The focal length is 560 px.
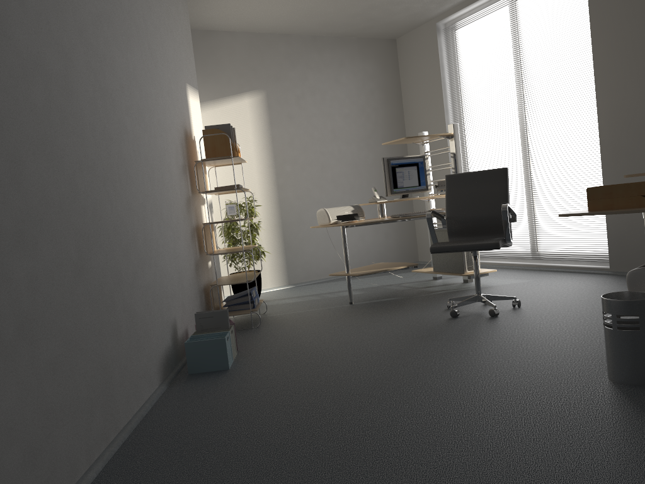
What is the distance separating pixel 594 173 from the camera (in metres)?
5.17

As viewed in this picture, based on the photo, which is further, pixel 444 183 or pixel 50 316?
pixel 444 183

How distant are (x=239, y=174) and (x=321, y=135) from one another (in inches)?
46.9

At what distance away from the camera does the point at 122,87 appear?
3020 millimetres

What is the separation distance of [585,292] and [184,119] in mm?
3487

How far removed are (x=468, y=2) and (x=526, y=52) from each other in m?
0.99

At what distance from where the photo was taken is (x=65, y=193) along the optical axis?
7.10ft

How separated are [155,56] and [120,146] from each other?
1239mm

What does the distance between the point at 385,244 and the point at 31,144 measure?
569cm

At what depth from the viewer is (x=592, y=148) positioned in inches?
208

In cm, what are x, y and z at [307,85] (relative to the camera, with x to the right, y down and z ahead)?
(-19, -190, 676)

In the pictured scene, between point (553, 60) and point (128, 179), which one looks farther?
point (553, 60)

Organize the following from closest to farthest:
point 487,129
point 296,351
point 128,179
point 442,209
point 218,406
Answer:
1. point 218,406
2. point 128,179
3. point 296,351
4. point 442,209
5. point 487,129

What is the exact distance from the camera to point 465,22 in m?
6.37

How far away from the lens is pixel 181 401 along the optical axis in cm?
284

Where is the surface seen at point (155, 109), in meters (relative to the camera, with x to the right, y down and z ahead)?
(-1.10, -0.87, 3.67)

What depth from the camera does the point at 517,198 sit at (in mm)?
6161

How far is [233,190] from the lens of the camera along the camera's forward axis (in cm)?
466

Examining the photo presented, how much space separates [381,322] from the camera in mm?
4164

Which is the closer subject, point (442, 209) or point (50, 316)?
point (50, 316)

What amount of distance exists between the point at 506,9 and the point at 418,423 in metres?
5.00

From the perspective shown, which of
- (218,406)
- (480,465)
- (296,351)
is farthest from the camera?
(296,351)

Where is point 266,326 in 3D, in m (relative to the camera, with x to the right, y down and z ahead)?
(-0.45, 0.68, 4.49)
